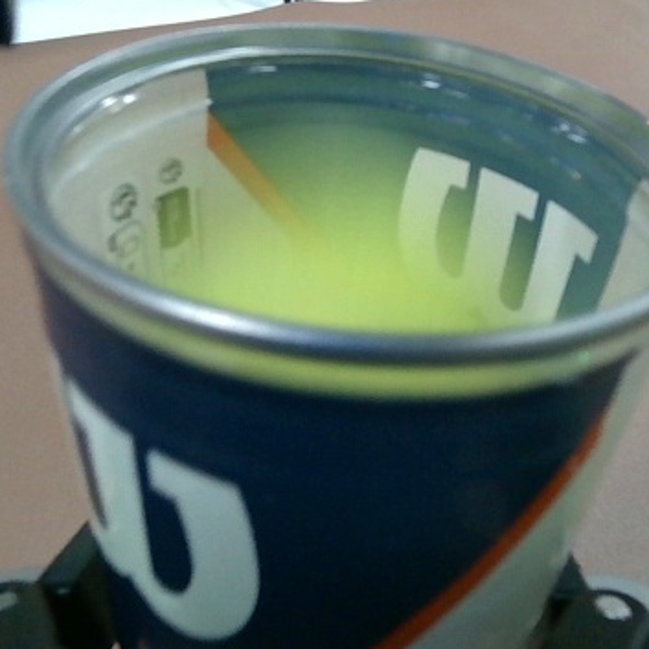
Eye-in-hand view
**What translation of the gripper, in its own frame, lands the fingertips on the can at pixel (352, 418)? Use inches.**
Relative to the gripper's fingertips, the can at pixel (352, 418) is positioned 0.3 in to the right, 2.2 in up and 3.5 in back.

